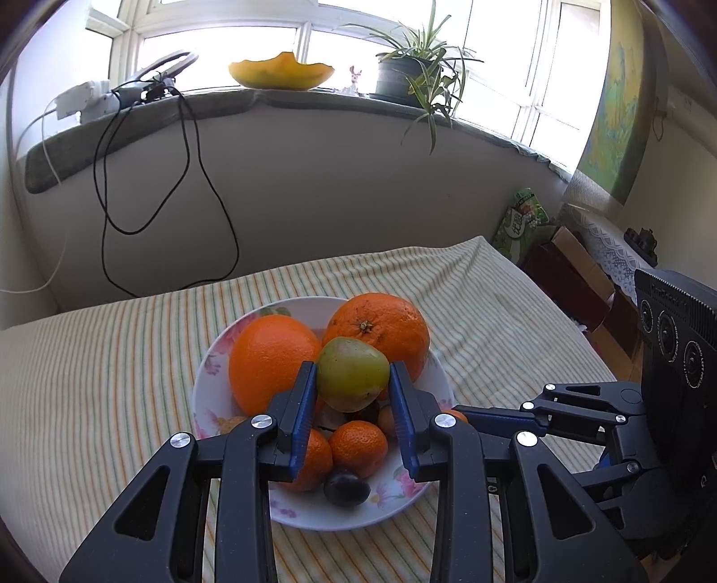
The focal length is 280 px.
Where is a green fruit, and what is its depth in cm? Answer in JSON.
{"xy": [353, 375], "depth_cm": 10.5}
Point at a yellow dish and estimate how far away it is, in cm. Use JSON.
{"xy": [281, 71], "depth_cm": 28.8}
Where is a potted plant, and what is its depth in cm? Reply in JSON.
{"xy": [417, 67], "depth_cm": 33.0}
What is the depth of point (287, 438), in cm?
7.0
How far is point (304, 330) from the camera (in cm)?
16.6
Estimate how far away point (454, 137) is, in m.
0.48
